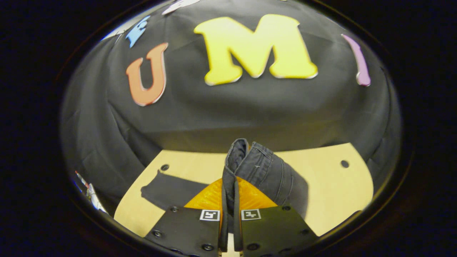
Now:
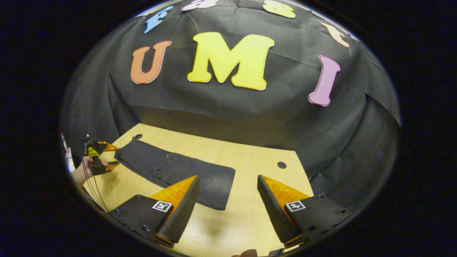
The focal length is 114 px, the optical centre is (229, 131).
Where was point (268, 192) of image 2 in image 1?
on the gripper
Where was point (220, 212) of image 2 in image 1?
out of view
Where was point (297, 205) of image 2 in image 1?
on the gripper
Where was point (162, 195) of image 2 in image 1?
on the gripper
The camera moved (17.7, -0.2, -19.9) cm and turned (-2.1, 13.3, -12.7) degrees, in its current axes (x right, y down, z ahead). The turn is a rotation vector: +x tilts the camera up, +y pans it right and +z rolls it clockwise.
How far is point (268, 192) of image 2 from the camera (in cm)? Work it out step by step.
In image 1: it moves with the camera, so can't triangulate
Estimated depth ≈ 9.6 cm
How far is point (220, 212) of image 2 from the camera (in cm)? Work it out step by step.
In image 1: out of view, so can't triangulate
Estimated depth ≈ 30.1 cm
